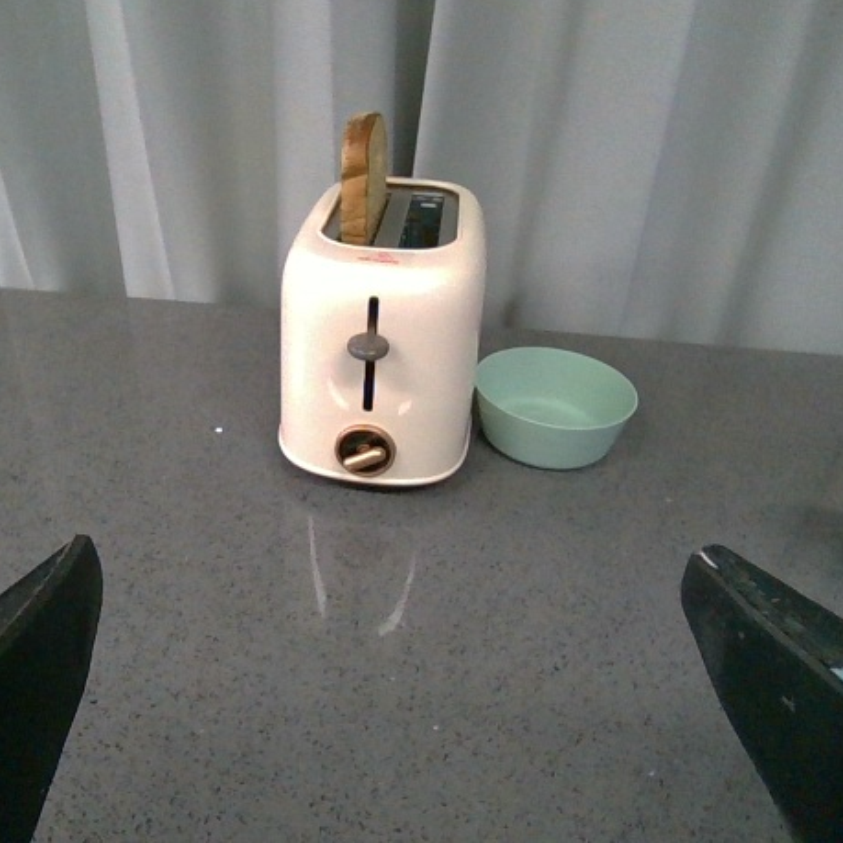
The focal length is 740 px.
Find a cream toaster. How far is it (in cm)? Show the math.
Position in the image: (381, 318)
Edge pixels: (282, 321), (475, 340)
Size in pixels = sqrt((475 - 282)**2 + (340 - 321)**2) = 194 px
Physical size ~ 12.0 cm
Depth = focal length * physical size / size in pixels = 740 * 12.0 / 194 = 45.8 cm
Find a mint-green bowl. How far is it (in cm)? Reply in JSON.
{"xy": [555, 406], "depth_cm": 59.7}
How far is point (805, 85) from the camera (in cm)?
59.9
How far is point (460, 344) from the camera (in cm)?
44.2
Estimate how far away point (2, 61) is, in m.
0.671
